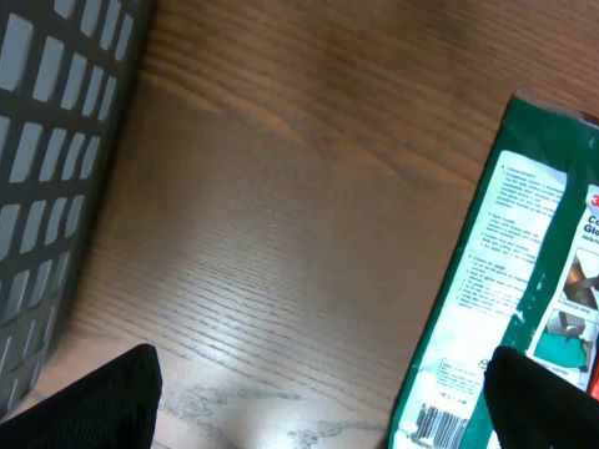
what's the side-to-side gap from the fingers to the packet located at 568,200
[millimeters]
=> right: 179
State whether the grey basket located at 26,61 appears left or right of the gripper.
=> left
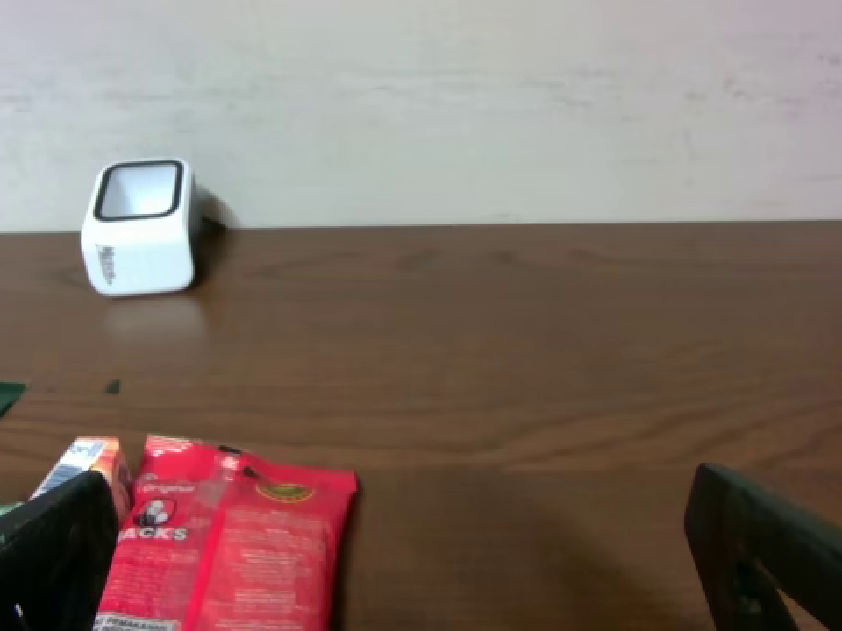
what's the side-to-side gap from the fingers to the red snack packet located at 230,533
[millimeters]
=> left: 69
